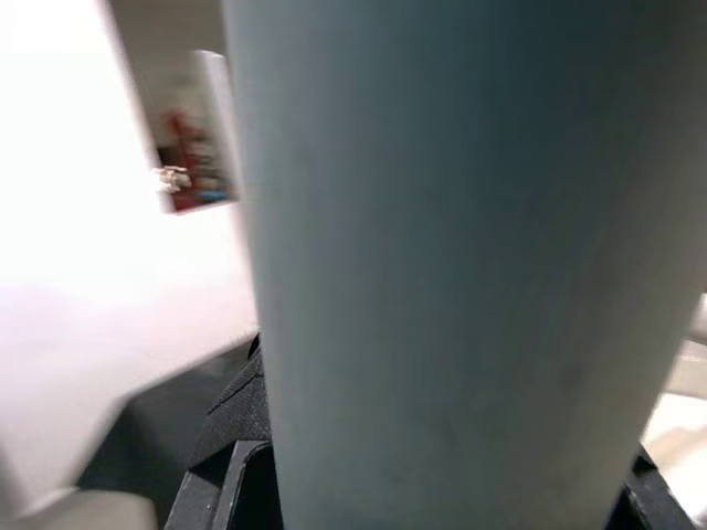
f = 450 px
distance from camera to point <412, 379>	50 millimeters
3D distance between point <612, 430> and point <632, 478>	16 millimeters
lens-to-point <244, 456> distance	63 millimeters
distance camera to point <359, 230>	45 millimeters
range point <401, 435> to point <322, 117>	38 millimeters
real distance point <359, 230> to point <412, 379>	18 millimeters
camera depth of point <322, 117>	44 millimeters
